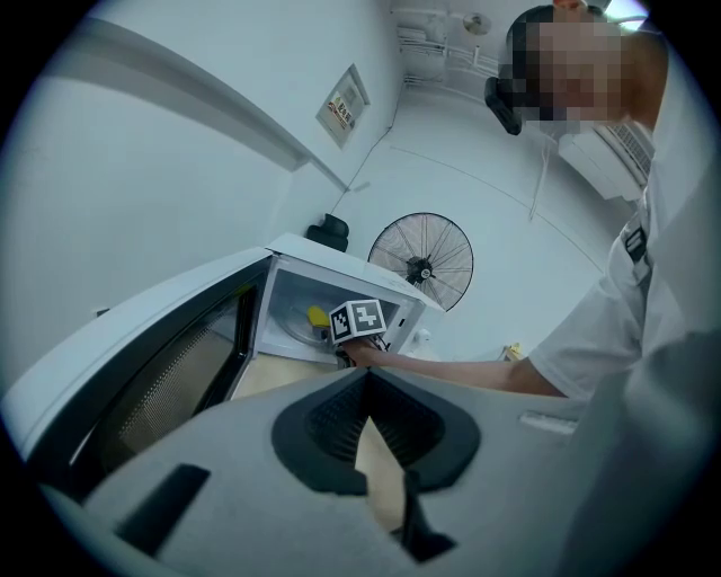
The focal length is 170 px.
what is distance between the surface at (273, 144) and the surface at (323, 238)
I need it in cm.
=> The distance is about 82.8cm.
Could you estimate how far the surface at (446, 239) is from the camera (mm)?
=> Roughly 1064mm.
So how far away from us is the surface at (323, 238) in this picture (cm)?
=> I'd say 146.4cm.
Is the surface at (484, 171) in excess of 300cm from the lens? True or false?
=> false
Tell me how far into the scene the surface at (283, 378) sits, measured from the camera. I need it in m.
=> 0.330m or so.
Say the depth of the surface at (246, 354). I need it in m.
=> The surface at (246, 354) sits about 0.269m away.
